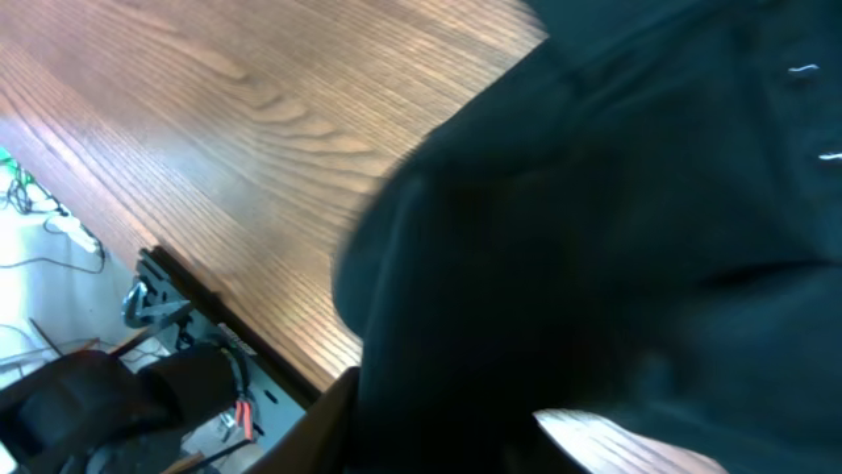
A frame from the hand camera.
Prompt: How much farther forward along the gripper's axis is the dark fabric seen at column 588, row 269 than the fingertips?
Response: Roughly 135 mm.

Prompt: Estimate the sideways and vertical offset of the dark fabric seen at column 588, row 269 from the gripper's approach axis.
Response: 94 mm to the right / 44 mm down.

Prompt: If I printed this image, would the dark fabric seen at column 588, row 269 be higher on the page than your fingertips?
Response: Yes.

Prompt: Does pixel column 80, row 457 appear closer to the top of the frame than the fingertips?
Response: No.

